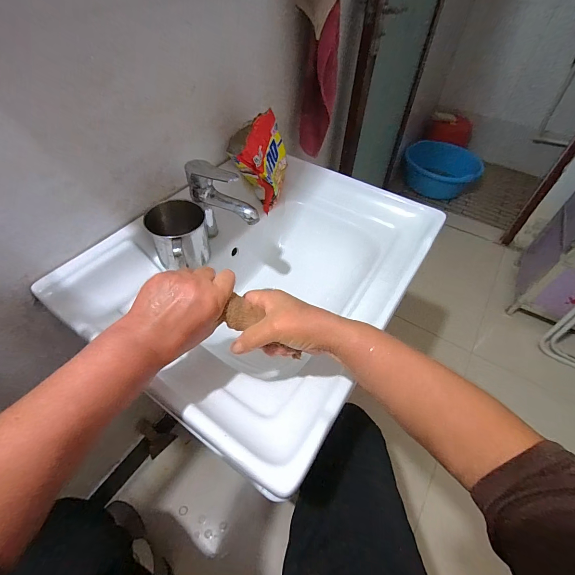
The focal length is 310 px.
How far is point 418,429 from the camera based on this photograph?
32.2 centimetres

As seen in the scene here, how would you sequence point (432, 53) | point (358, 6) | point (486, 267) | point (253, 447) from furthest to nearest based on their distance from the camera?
point (432, 53) > point (486, 267) > point (358, 6) > point (253, 447)

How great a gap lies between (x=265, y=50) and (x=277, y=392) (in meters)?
0.696

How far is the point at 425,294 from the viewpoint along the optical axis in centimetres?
145.0

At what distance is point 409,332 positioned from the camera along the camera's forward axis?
1.403 meters

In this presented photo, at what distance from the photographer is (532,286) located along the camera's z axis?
1.302m

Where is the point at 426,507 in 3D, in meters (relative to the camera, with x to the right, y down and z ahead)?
(0.404, 0.639, 0.899)

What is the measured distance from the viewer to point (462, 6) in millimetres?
1933

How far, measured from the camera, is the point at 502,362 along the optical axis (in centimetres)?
139.8

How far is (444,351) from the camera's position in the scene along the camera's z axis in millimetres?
1302

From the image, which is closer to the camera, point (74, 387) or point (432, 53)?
point (74, 387)

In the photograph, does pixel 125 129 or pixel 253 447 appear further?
pixel 125 129

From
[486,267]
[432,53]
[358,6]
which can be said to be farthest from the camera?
[432,53]

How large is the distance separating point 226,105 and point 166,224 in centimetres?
30.0

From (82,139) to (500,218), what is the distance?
6.627 feet

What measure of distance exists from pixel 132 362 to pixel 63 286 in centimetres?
27.2

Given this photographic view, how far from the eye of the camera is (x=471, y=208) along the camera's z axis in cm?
193.0

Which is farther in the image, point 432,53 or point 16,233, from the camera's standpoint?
point 432,53

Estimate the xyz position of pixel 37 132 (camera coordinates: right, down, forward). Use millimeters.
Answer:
(-329, -203, 406)

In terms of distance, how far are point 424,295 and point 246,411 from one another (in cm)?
123.7

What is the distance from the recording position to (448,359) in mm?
1286

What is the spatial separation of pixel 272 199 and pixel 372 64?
2.002 ft

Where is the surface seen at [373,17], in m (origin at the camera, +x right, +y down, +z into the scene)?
(0.235, -0.737, 0.842)
